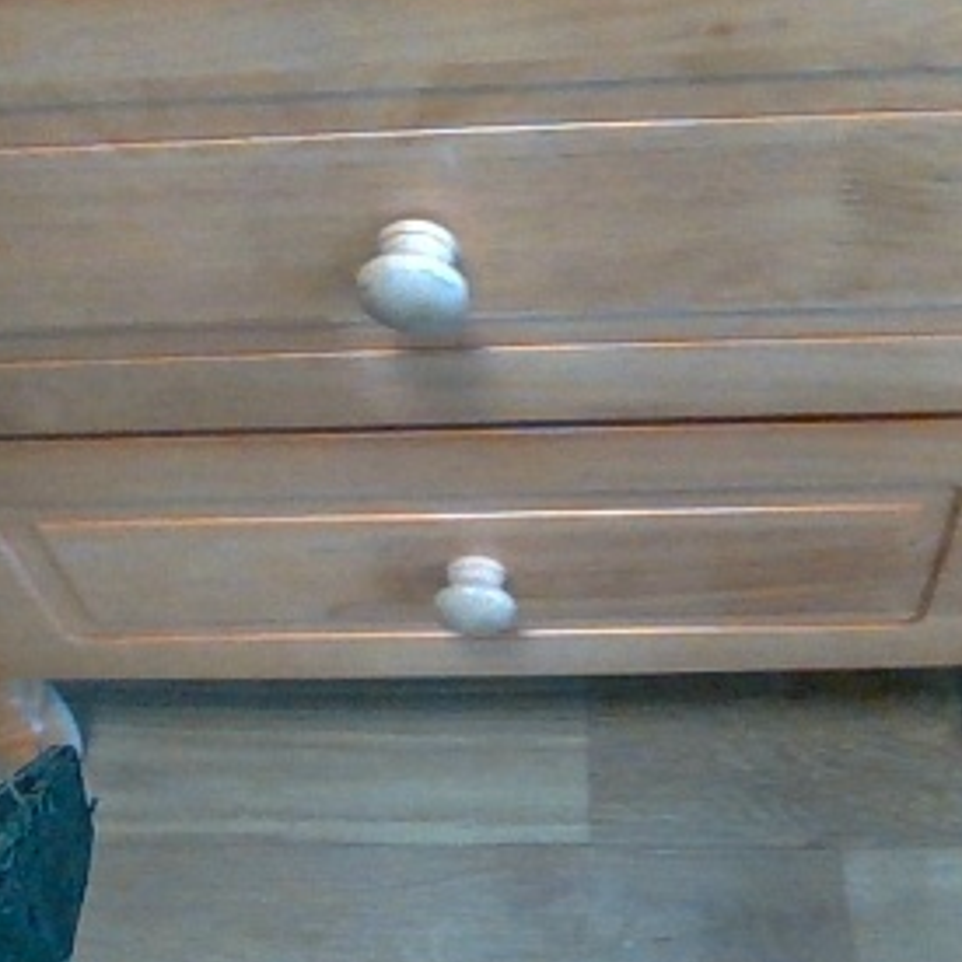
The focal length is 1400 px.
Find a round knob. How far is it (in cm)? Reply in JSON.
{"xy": [414, 288], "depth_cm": 31.0}
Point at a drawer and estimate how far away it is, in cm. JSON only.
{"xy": [662, 543], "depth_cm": 42.6}
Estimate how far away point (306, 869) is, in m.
0.575
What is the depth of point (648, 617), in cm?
46.7
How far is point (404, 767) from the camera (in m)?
0.597
